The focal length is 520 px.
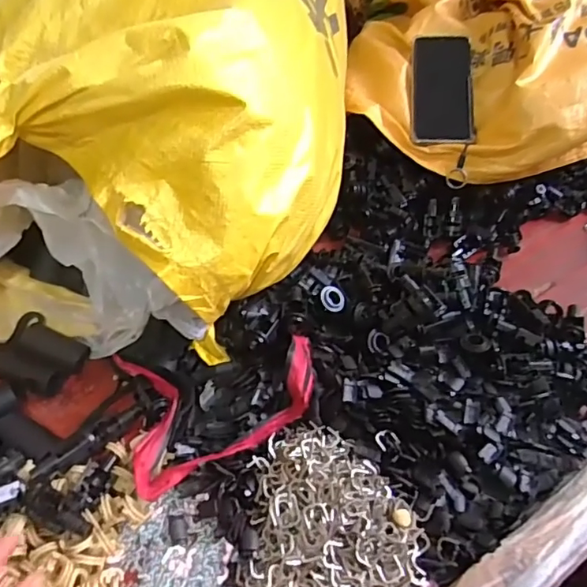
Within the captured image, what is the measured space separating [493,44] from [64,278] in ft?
1.955

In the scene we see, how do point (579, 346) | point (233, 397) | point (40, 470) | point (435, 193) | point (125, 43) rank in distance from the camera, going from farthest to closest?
point (435, 193) > point (579, 346) > point (233, 397) > point (40, 470) > point (125, 43)

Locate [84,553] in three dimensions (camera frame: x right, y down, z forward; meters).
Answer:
(-0.163, 0.202, 0.403)

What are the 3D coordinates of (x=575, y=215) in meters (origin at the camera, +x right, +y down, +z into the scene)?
(0.380, -0.105, 0.705)

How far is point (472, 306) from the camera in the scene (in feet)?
1.806

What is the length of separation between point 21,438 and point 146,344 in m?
0.135

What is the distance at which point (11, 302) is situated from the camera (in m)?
0.533

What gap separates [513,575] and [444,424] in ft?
0.392

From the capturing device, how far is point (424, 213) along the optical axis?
0.664 meters

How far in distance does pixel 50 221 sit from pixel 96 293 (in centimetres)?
7.5

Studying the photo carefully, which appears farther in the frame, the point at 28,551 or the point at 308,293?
the point at 308,293

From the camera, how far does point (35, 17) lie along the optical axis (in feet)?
1.351

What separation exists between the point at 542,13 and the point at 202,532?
0.679 meters

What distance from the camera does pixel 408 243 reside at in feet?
2.116

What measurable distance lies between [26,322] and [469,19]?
683 mm

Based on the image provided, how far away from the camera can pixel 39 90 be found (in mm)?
363

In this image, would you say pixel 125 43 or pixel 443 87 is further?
pixel 443 87

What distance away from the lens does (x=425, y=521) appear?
431 millimetres

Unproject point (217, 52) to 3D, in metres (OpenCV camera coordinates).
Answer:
(-0.056, -0.178, 0.379)

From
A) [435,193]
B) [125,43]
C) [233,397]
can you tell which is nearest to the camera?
[125,43]

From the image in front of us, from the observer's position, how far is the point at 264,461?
17.66 inches

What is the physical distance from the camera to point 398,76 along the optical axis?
0.686m

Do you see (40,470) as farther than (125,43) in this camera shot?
Yes
